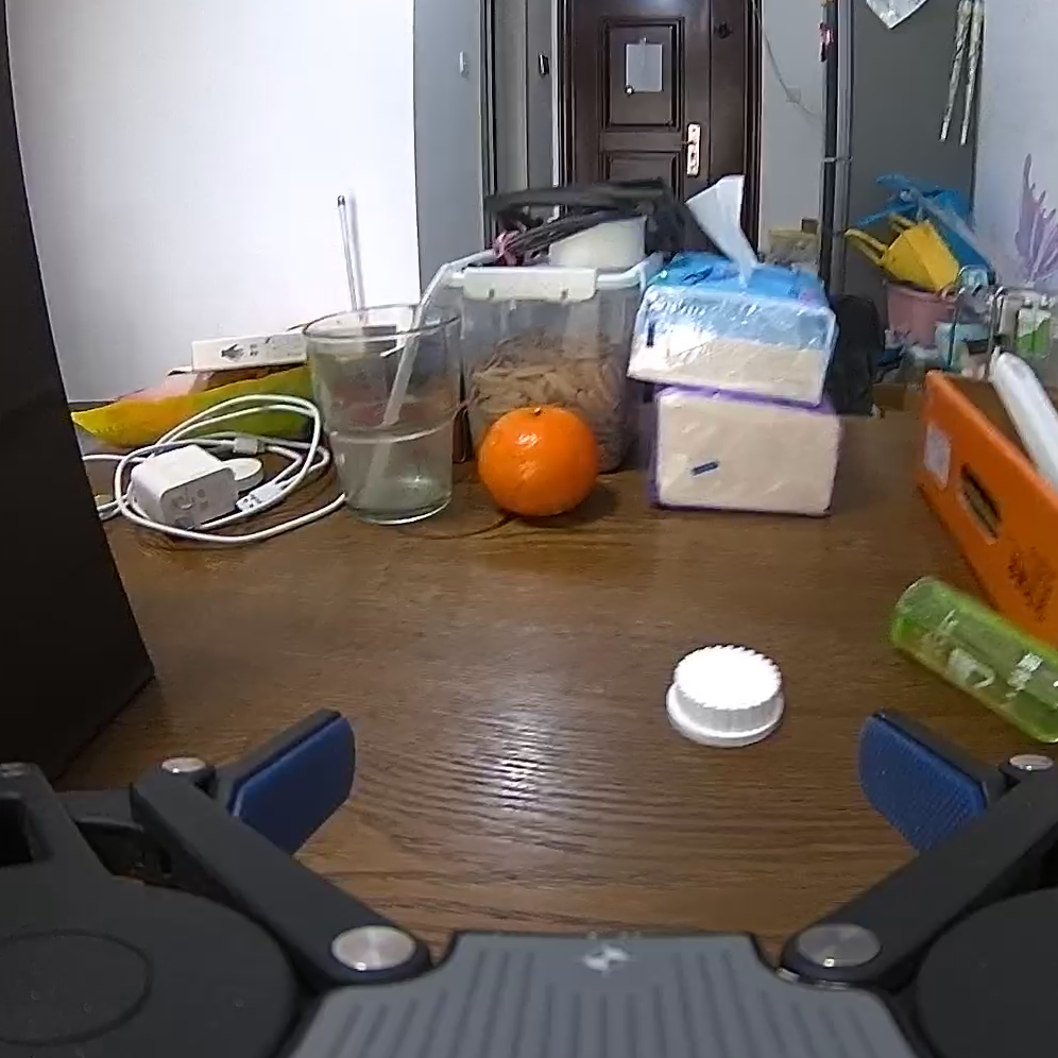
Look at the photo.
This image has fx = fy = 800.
Q: From the camera's view, to reach the bottle, which way must the white screw cap at <724, 697> travel horizontally?
A: right
Q: Which horizontal direction does the bottle take toward the food container at <549, 343> in this image, right or left?
A: left
Q: Would the white screw cap at <724, 697> be narrow enough for fingers opened to 1 inch? (yes/no)
A: no
